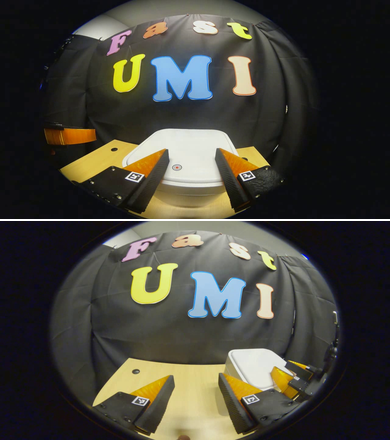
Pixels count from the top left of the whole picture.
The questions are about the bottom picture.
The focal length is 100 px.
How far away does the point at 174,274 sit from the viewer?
1.665 feet

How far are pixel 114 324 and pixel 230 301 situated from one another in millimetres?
860

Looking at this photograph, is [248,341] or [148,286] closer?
[148,286]

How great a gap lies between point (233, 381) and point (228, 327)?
0.57 m

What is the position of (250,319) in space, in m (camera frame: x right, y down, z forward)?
(0.409, -0.109, 0.627)

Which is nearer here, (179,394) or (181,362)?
(179,394)

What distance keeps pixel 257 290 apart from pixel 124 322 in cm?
101.4

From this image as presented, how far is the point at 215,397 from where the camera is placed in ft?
1.32

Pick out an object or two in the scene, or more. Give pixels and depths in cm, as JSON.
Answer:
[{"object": "light wooden desk", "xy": [188, 373], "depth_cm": 60.6}]

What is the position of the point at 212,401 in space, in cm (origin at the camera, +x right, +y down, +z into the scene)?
(9.2, 39.6, 37.6)

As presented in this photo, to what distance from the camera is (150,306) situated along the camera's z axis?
555 millimetres

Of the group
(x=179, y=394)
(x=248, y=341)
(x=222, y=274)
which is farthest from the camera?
(x=248, y=341)

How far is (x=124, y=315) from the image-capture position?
1.775ft

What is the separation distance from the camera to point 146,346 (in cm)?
63.6

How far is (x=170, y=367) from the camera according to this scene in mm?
653

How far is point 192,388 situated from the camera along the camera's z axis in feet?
1.54

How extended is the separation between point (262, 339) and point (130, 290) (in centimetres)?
109.7

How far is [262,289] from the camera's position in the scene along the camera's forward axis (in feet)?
1.82
